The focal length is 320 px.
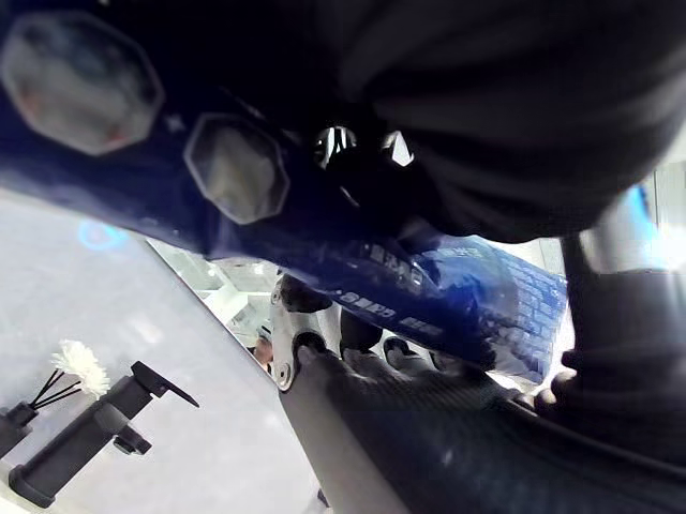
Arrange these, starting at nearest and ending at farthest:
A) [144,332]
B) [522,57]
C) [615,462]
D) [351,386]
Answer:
1. [522,57]
2. [615,462]
3. [351,386]
4. [144,332]

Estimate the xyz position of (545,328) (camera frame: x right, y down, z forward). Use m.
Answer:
(0.072, 0.022, 0.121)

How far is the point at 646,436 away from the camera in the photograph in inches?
2.82

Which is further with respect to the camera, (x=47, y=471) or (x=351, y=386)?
(x=47, y=471)

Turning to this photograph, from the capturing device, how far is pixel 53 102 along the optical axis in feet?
0.166

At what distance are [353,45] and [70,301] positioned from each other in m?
0.508

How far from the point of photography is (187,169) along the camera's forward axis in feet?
0.203

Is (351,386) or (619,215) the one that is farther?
(351,386)

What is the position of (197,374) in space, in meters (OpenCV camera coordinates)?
(-0.248, 0.170, 0.521)

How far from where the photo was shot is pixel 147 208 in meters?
0.061

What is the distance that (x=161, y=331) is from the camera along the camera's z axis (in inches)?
19.05

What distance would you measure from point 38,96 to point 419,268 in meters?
0.086

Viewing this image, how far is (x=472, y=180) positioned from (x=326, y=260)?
0.123 feet

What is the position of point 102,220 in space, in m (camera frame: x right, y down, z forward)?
(-0.048, -0.009, 0.062)

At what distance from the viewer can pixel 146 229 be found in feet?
0.211

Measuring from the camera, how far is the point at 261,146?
0.068 metres

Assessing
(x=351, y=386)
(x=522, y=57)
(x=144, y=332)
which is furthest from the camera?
(x=144, y=332)

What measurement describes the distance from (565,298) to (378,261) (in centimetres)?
8.5

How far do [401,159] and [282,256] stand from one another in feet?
0.148

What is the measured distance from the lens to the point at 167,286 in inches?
19.44

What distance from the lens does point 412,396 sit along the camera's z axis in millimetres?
92

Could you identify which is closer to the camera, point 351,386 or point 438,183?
point 438,183

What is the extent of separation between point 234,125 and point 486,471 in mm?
91
